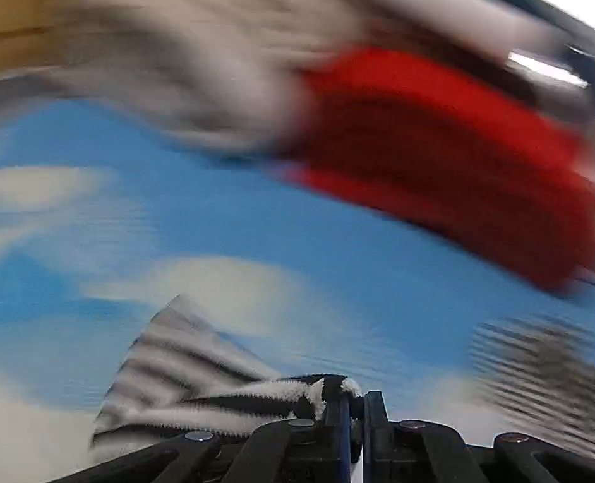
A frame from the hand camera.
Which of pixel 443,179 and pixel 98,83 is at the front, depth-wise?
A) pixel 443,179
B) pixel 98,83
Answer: A) pixel 443,179
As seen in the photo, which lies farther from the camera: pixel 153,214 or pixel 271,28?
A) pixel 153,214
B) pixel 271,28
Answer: B) pixel 271,28
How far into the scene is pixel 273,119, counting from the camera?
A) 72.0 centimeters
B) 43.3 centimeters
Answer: A) 72.0 centimeters
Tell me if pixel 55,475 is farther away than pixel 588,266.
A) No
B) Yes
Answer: A) No
